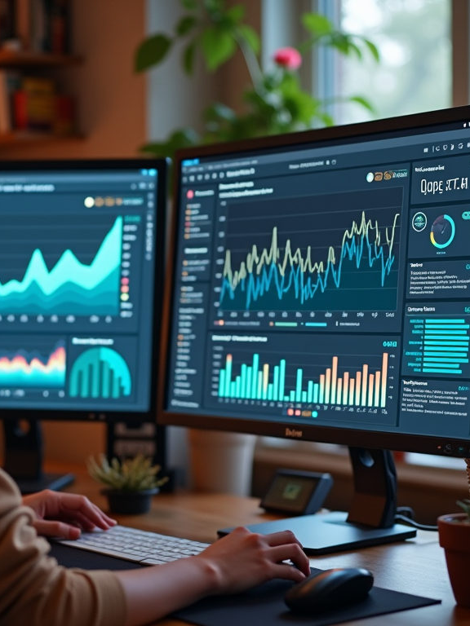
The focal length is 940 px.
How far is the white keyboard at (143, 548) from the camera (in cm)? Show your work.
Edge pixels: (58, 540), (209, 545)
Real size ≈ 19.9 cm
Size in the image = √((209 - 58)² + (545 - 540)²) = 151 px
Depth = focal length · real size / size in the image = 940 · 19.9 / 151 = 123.9 cm
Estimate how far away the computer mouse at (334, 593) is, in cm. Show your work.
Edge pixels: (284, 602), (373, 577)
Real size ≈ 9.6 cm
Size in the image = √((373 - 284)² + (602 - 577)²) = 92 px
Depth = focal length · real size / size in the image = 940 · 9.6 / 92 = 98.1 cm
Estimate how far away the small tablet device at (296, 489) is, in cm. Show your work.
Edge pixels: (259, 505), (332, 477)
Real size ≈ 12.7 cm
Size in the image = √((332 - 259)² + (505 - 477)²) = 78 px
Depth = focal length · real size / size in the image = 940 · 12.7 / 78 = 153.1 cm
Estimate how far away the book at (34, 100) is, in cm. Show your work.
Edge pixels: (33, 77), (33, 130)
Real size ≈ 15.9 cm
Size in the image = 130 - 77 = 53 px
Depth = focal length · real size / size in the image = 940 · 15.9 / 53 = 282.0 cm
